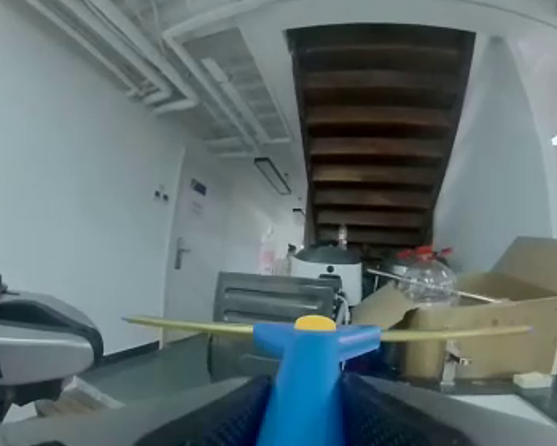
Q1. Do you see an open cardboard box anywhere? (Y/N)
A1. Y

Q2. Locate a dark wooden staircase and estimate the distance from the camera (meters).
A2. column 374, row 121, 1.8 m

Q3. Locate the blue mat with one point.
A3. Blue mat not found

